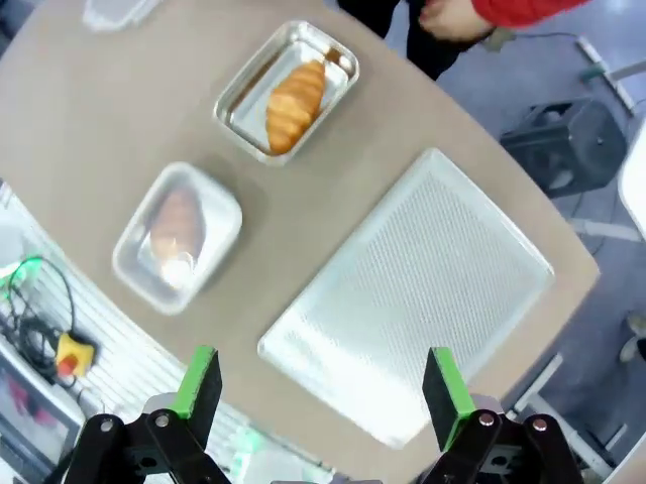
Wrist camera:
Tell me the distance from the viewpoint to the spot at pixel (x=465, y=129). That's 506mm.
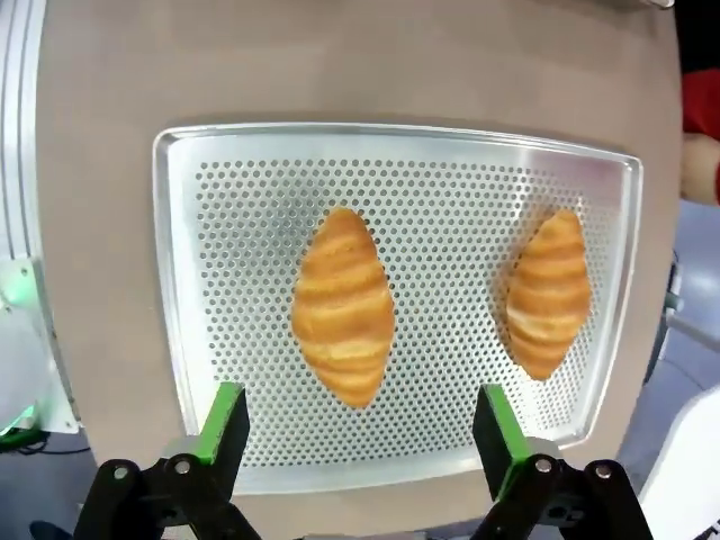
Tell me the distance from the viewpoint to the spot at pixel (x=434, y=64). That's 268mm.
